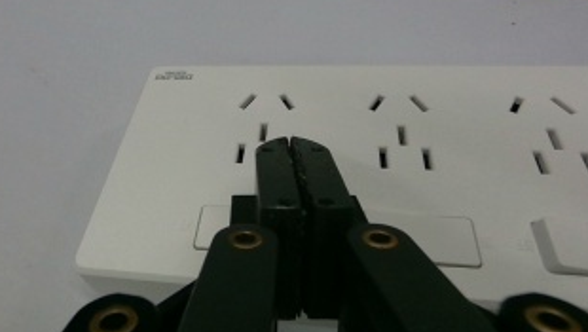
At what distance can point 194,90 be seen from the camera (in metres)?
0.15

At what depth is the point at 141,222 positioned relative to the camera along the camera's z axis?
11.6 centimetres

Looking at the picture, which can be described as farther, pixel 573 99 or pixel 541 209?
pixel 573 99

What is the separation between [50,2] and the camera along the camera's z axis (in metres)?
0.23

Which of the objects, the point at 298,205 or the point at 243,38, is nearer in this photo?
the point at 298,205

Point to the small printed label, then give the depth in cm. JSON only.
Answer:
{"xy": [177, 74], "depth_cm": 15.3}

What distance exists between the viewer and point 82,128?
0.560 feet

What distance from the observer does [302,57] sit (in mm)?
194

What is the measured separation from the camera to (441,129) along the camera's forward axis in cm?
13.3

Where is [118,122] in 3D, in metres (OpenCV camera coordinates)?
(-0.077, -0.019, 0.172)

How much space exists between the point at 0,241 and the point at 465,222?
15.3 cm

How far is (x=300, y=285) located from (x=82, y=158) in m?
0.12

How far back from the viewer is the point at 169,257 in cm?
10.9

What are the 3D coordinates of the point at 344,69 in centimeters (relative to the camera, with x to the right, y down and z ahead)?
(1.8, -3.5, 15.1)

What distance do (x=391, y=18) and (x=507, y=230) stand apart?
5.29 inches

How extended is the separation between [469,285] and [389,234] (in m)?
0.04

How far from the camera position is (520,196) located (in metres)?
0.12
